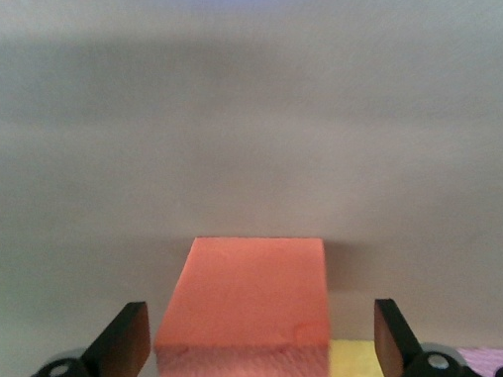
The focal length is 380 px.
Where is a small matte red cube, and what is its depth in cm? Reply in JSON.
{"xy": [251, 307], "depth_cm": 13.7}
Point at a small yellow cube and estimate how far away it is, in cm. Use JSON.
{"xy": [357, 366], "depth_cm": 18.9}
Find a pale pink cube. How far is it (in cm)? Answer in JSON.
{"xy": [499, 358], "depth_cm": 20.1}
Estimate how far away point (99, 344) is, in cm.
11.6
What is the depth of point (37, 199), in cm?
17.4
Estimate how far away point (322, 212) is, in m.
0.174
